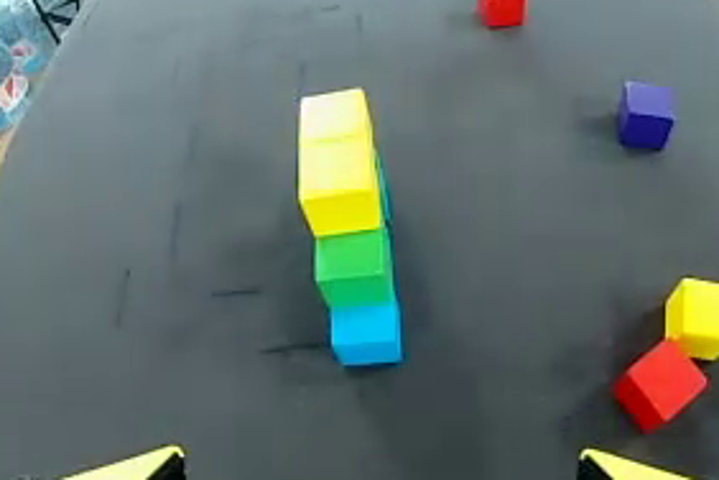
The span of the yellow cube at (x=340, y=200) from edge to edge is 33 mm.
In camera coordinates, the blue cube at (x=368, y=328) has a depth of 247 mm.
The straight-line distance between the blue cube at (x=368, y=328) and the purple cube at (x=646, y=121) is 211 mm.
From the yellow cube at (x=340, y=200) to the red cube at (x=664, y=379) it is 165 mm.
